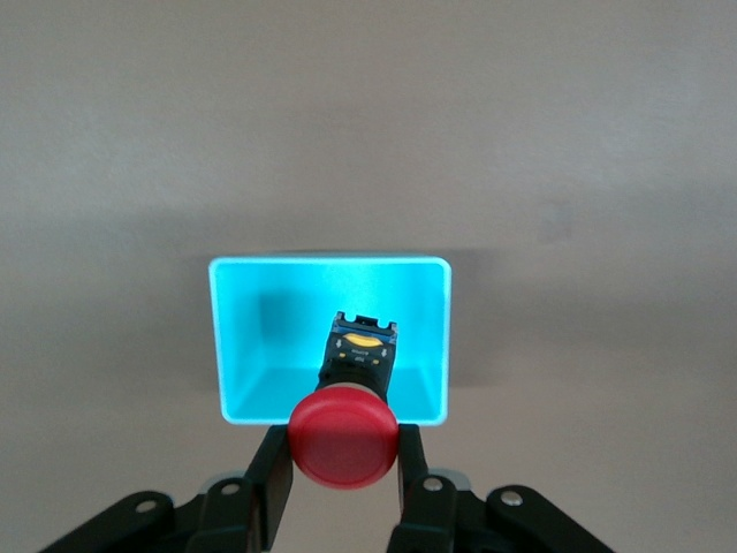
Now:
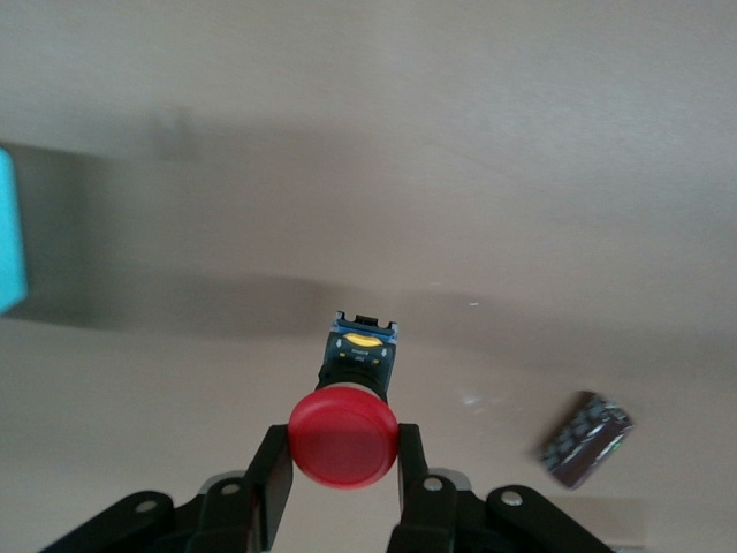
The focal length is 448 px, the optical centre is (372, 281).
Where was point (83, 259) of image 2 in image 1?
[473, 331]
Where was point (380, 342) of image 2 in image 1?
moved
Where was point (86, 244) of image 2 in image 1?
[477, 318]
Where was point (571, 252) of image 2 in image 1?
out of view
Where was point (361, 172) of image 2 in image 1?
[699, 230]
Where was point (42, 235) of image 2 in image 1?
hidden
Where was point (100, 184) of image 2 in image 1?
[493, 270]
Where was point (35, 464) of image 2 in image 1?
hidden
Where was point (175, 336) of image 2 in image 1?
[542, 384]
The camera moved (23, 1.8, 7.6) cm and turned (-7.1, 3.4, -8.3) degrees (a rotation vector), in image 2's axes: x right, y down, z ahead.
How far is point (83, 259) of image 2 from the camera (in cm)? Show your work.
Same point in image 1: (473, 331)
Lens distortion: small
Without the rotation = (473, 331) rotated by (7.1, -3.4, 8.3) degrees = (441, 287)
Shift in x = 441 - 83 = 358 px
Pixels from centre = 441 - 372 = 69 px
Depth = (focal length * move right - pixels from centre * move ahead) / shift = (448 * 23 - 69 * 7.6) / 358 = (10304 - 524.4) / 358 = 9779.6 / 358 = 27.3 cm
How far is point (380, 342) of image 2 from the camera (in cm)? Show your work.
Same point in image 1: it moved, so can't triangulate
Depth: about 18.4 cm
